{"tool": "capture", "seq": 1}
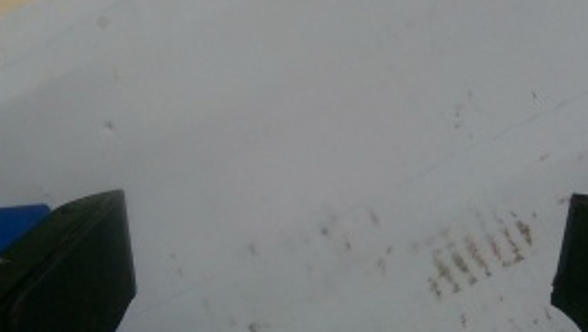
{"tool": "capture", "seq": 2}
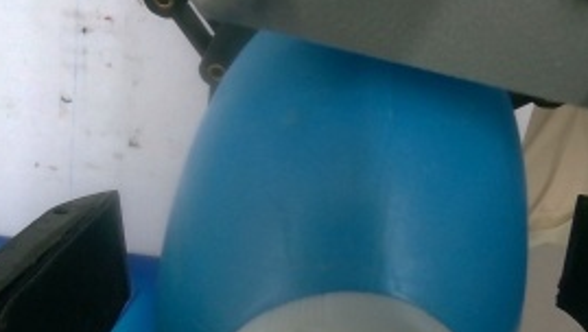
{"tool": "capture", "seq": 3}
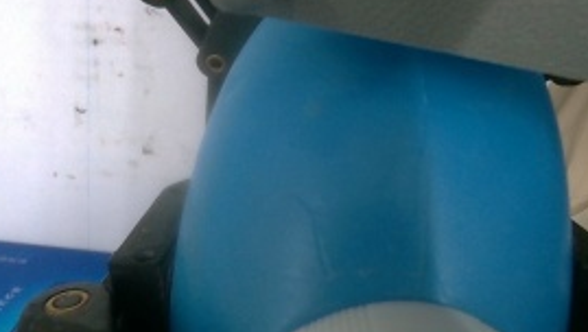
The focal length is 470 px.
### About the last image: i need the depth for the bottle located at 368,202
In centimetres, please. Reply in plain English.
It's 6.2 cm away.

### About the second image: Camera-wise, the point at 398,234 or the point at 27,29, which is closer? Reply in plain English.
It looks like the point at 398,234 is nearer.

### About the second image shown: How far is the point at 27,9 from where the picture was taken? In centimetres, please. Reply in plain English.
29.3 cm.

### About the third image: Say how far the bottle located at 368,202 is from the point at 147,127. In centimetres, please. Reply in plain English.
That's roughly 27.2 cm.

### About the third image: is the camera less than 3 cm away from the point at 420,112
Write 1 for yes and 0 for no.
0

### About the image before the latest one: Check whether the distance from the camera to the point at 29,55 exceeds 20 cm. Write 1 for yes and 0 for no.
1

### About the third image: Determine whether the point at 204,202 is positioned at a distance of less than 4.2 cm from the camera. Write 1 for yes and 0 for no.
0

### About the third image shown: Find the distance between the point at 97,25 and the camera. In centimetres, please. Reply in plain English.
That's 29.9 cm.

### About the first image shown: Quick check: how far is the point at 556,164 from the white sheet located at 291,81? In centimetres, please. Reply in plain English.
approx 17.5 cm

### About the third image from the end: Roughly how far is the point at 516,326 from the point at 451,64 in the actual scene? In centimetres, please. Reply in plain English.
Looks like 17.2 cm.

